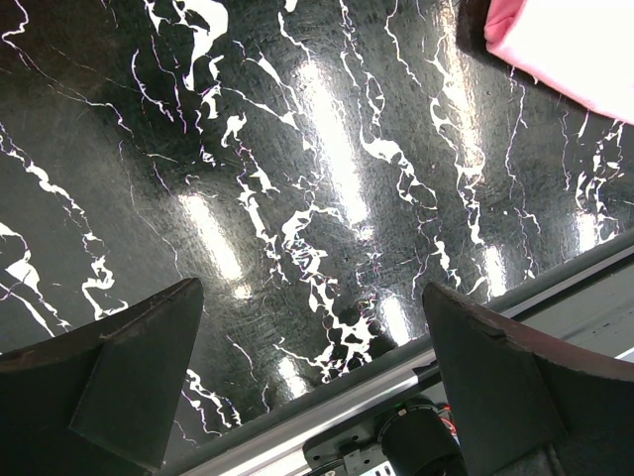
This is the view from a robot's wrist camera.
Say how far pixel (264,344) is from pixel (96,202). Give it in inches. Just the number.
6.2

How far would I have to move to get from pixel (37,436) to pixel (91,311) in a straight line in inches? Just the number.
8.7

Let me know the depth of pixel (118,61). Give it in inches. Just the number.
8.3

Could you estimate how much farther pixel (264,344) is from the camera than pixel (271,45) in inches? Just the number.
3.1

